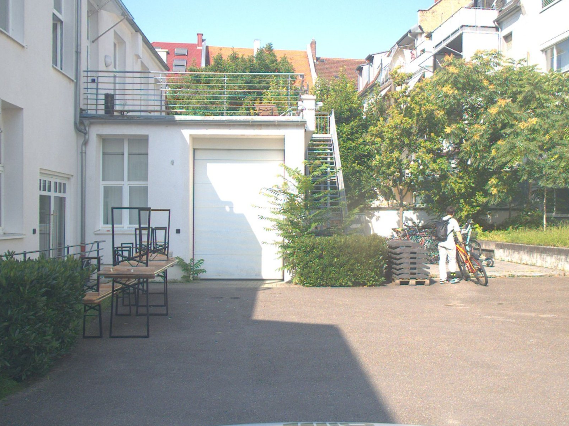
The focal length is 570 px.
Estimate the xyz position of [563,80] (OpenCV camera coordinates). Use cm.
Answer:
(1031, -467, 2092)

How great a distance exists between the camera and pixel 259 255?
609 inches

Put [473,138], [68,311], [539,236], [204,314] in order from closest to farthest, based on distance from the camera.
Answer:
[68,311]
[204,314]
[539,236]
[473,138]

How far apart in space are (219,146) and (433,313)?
26.3 feet

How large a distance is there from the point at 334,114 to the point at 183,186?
41.3 ft

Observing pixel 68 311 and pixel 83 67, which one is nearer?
pixel 68 311

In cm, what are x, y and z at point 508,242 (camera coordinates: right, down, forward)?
(723, 92, 1838)

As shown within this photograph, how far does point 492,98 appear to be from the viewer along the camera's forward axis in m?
21.3

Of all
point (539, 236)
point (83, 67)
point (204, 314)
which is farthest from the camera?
point (539, 236)

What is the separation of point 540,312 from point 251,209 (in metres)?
8.10

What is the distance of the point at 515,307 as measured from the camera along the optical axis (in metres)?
10.1

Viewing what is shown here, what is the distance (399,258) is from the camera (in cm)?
1350

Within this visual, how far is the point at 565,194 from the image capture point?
26728 mm

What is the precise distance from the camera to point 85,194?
14.6 metres

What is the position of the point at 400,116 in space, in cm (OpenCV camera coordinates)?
(430, -341, 2107)

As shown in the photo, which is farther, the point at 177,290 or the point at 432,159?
the point at 432,159

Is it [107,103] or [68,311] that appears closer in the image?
[68,311]

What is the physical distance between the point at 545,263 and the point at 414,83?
8.09 metres

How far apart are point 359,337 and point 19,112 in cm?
826

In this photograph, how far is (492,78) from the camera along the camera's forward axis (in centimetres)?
2151

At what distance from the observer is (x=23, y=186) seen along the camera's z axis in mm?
11505

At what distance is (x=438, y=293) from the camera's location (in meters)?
12.1

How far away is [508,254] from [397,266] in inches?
272
